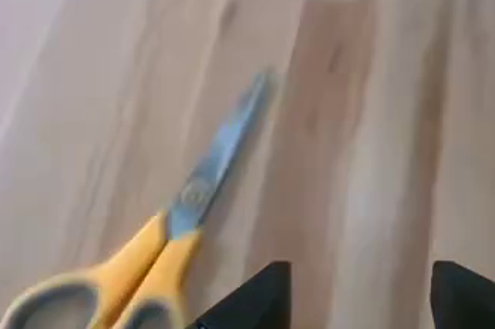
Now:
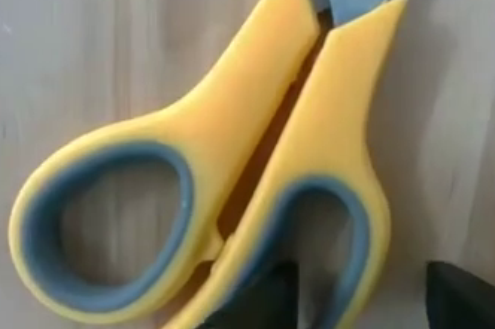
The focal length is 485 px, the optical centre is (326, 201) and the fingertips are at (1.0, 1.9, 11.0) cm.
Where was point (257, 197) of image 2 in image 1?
[126, 309]
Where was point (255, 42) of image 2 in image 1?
[138, 243]
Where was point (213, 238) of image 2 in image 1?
out of view
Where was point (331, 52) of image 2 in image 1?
[166, 253]
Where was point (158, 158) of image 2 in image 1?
[84, 289]
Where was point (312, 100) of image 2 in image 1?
[154, 272]
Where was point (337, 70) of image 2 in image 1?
[168, 260]
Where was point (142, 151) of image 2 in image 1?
[75, 288]
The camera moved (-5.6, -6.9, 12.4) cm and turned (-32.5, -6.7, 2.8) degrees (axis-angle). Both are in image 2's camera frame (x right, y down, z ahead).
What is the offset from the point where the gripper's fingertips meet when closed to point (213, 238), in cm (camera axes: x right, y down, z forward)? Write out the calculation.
Match in image 1: out of view, so can't triangulate
Estimated depth ≈ 10.1 cm
Right of the camera = (x - centre x) × depth / focal length = (213 - 326) × 10.1 / 485 = -2.4 cm
Down from the camera = (y - centre y) × depth / focal length = (238 - 201) × 10.1 / 485 = 0.8 cm
Offset = (right, down, depth) - fingertips = (-2.4, 0.8, 10.1) - (1.0, 1.9, 11.0) = (-3.4, -1.1, -0.9) cm
Would closing now pinch that exact spot? maybe
